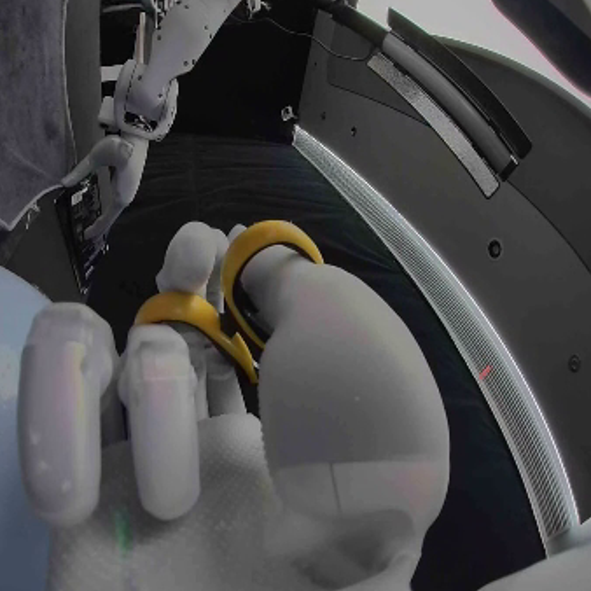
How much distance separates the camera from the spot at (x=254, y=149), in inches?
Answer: 91.6 inches
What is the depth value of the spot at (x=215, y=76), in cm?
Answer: 204.2 centimetres
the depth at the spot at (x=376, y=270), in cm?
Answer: 155.8 centimetres
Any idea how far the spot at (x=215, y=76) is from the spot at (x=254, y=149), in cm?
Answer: 81.4 centimetres
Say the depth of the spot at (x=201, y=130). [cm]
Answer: 226.9 centimetres
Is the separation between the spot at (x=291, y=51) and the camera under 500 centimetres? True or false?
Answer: True
